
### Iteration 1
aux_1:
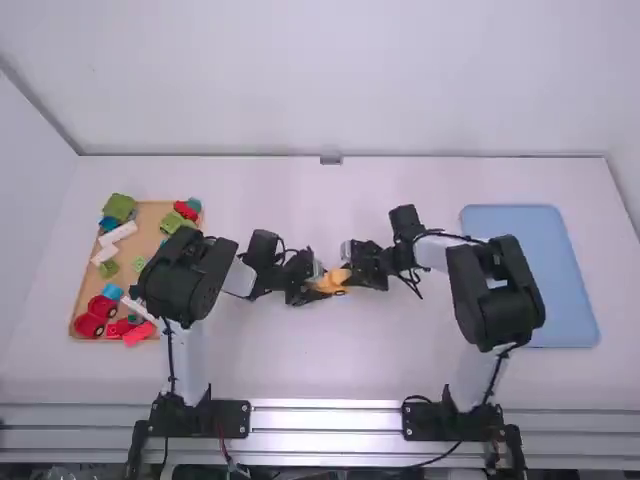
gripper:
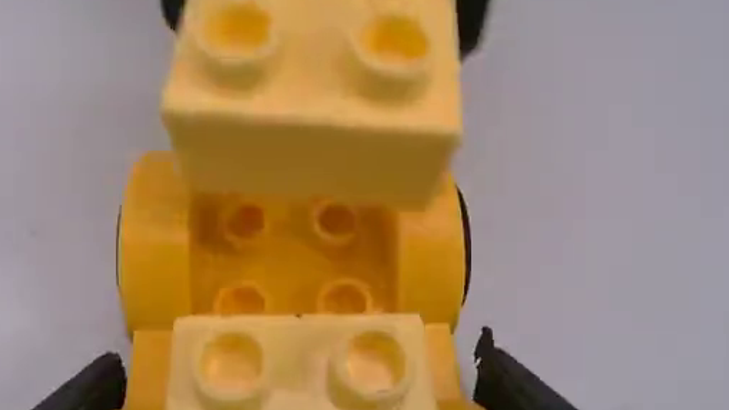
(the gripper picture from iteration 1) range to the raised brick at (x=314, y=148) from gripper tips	1.9 inches.

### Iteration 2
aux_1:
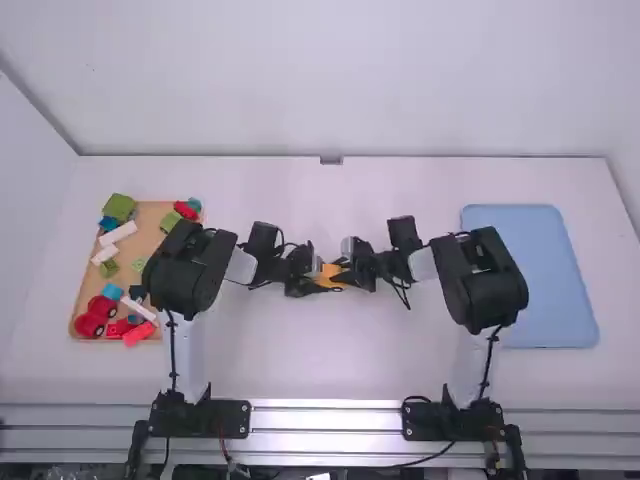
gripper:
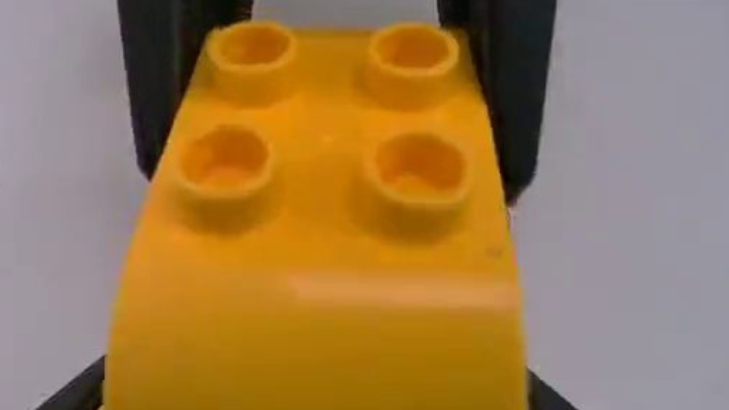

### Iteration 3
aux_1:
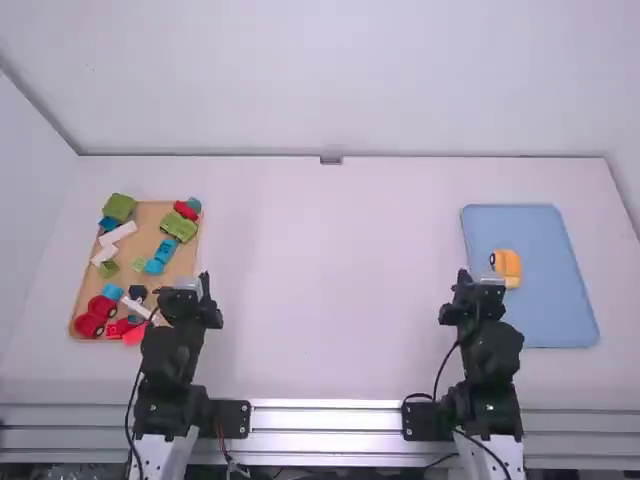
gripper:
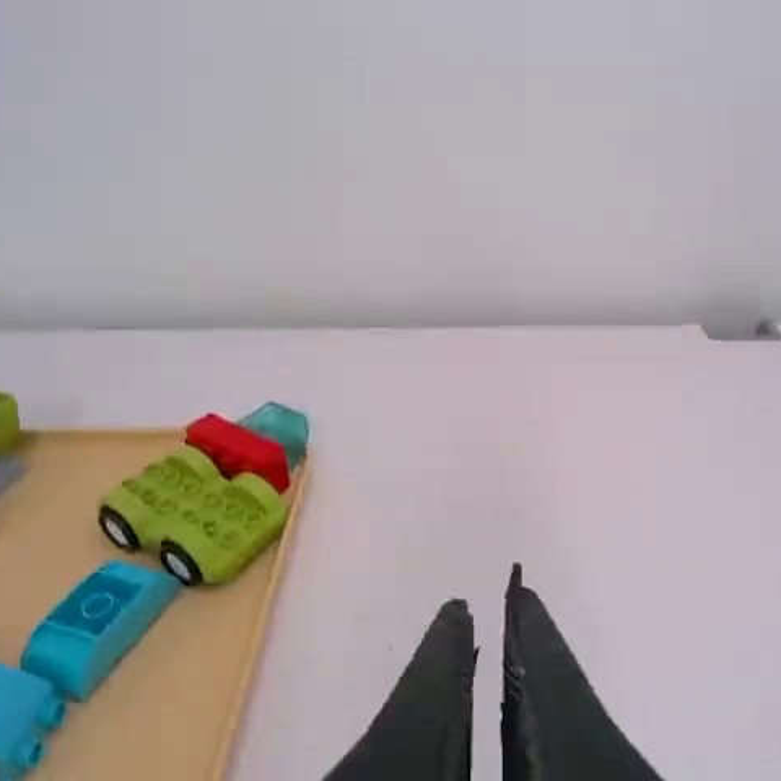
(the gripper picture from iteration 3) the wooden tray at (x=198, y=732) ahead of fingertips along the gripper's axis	4.1 inches.
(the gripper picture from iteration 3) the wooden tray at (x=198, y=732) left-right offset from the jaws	Left: 4.7 inches.
